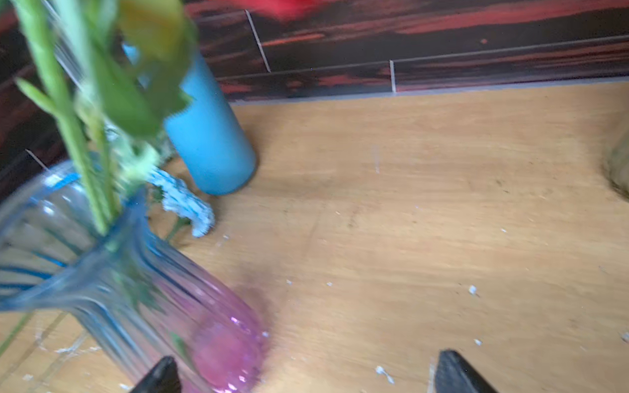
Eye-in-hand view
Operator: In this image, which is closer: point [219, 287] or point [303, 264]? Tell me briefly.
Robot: Should be point [219, 287].
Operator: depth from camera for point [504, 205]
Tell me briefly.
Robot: About 0.373m.
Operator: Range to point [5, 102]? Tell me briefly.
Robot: The depth is 0.619m.
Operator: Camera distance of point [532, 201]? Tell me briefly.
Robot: Estimated at 0.369m.
